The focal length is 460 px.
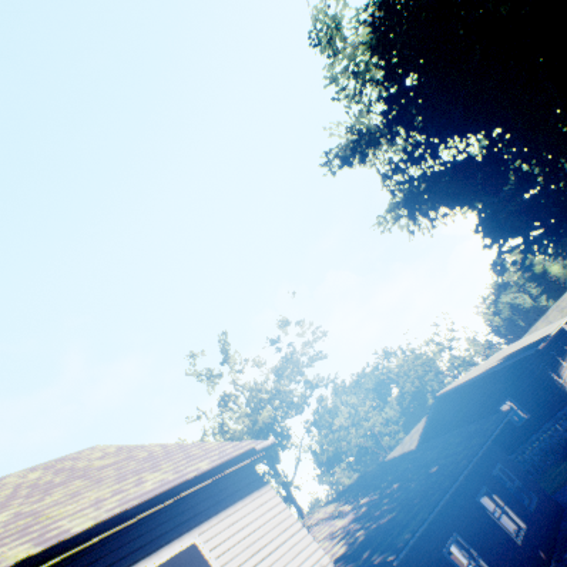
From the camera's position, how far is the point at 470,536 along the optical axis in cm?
1082

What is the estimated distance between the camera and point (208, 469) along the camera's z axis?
8.30 meters

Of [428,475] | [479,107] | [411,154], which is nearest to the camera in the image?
[428,475]

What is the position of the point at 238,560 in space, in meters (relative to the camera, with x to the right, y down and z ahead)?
(-0.78, 4.88, 7.48)

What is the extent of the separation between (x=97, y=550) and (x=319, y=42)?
31.6 meters

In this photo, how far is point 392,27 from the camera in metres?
24.5

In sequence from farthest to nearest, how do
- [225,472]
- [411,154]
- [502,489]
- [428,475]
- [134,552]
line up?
[411,154], [502,489], [428,475], [225,472], [134,552]

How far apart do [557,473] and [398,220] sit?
2053 centimetres

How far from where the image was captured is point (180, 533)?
745 centimetres

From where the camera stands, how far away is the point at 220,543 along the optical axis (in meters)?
7.60

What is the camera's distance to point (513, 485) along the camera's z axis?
45.4 feet

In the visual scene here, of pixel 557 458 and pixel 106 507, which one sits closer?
pixel 106 507

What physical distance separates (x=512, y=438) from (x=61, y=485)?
83.1 feet

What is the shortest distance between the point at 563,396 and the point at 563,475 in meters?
7.93

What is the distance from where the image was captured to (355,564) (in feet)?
26.4

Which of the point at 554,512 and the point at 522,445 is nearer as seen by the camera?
the point at 554,512

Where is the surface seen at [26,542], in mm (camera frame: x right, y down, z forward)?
(-3772, 3837, 6521)

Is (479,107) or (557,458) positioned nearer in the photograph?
(557,458)

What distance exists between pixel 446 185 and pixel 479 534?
74.3 feet

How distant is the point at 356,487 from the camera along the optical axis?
1596 cm

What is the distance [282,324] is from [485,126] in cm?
1734

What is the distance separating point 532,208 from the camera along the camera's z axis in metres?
28.4

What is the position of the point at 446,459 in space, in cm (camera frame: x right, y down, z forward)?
(496, 535, 1291)
